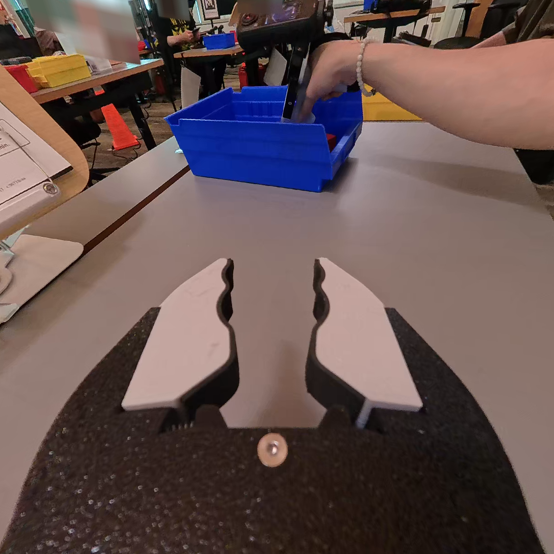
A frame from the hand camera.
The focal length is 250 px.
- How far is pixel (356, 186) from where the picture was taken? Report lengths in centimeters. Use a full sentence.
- The z-distance from the camera to pixel (356, 186) is 40.9 cm.
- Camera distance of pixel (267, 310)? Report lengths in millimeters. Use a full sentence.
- The z-distance from the camera to pixel (267, 310) is 255 mm.
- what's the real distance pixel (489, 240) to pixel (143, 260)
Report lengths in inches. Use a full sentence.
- The real-world distance between pixel (489, 240) and pixel (143, 260) is approximately 17.0 in.
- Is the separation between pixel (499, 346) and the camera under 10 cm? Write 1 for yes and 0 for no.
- 0
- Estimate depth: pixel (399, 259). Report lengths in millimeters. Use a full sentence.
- Pixel (399, 259) appears at a camera distance of 287 mm.
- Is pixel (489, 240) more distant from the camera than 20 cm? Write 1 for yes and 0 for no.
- 1
